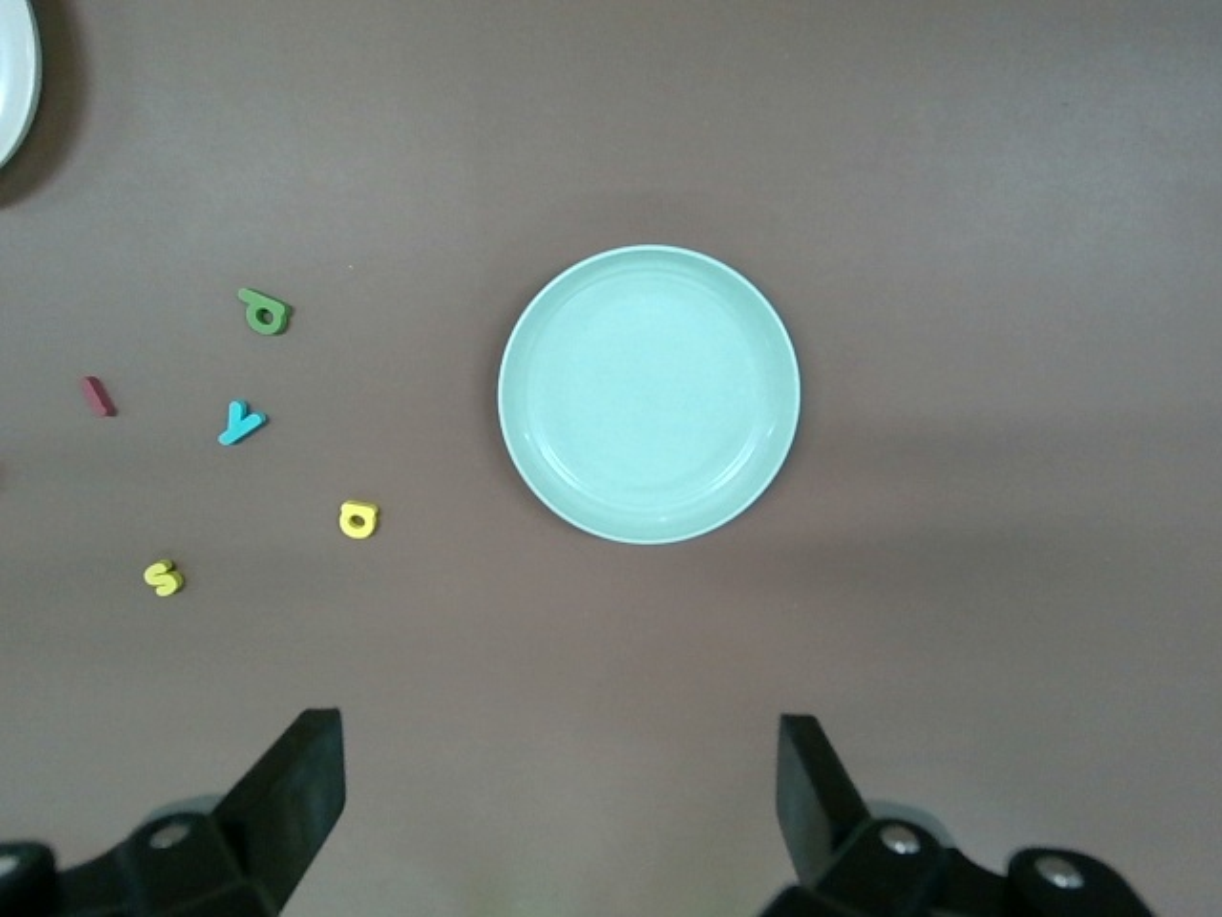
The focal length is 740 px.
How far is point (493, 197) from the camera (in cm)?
48.0
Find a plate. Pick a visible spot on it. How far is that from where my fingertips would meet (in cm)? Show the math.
Where the fingertips would meet: at (567, 730), depth ≈ 16.4 cm
Plate: at (646, 396), depth ≈ 50.7 cm
Forward = object depth - fingertip depth = 50.7 - 16.4 = 34.3 cm
Right of the fingertips ≈ 3.2 cm
Down from the fingertips ≈ -10.4 cm
Straight-line distance = √(forward² + right² + down²) = √(34.3² + 3.2² + (-10.4)²) = 36.0 cm
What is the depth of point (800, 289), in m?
0.49
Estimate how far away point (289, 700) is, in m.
0.57
